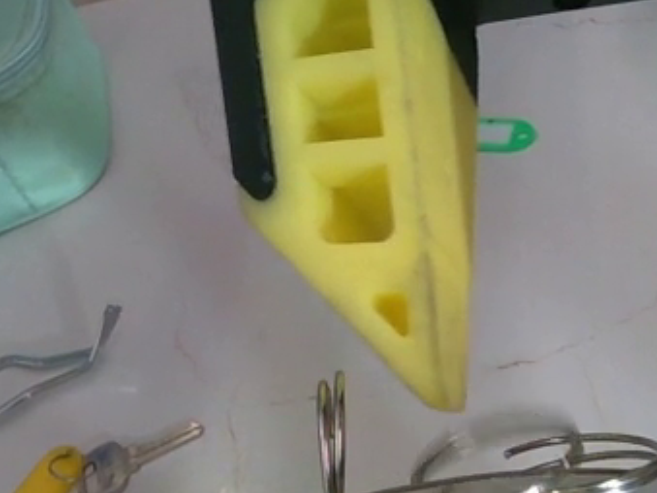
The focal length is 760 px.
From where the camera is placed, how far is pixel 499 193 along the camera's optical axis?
13.80 inches

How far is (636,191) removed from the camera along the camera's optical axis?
32.6cm

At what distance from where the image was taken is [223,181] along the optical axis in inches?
16.65

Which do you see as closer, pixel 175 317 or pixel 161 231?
pixel 175 317

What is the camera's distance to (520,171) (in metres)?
0.356

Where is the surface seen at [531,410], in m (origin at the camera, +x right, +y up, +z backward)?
(0.071, -0.057, -0.264)

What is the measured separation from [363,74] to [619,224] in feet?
0.821

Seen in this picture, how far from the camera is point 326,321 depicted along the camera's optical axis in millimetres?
325

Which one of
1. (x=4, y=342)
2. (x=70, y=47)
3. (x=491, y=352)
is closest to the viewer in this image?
(x=491, y=352)

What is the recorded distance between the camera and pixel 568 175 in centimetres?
34.5

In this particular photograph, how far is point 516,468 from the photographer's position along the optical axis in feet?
0.823

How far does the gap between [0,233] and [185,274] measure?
147 mm

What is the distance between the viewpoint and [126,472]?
0.293 metres

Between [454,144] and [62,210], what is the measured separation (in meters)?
0.379

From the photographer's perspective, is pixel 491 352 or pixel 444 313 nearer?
pixel 444 313

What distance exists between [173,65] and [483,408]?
1.234ft

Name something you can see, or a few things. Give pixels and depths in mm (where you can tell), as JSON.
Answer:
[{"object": "green key", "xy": [500, 136], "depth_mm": 378}, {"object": "small split ring", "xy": [332, 435]}, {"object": "yellow-headed key", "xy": [107, 468], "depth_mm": 297}, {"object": "keyring", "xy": [632, 480]}]

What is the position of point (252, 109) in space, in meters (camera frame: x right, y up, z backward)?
(-0.010, 0.018, -0.100)
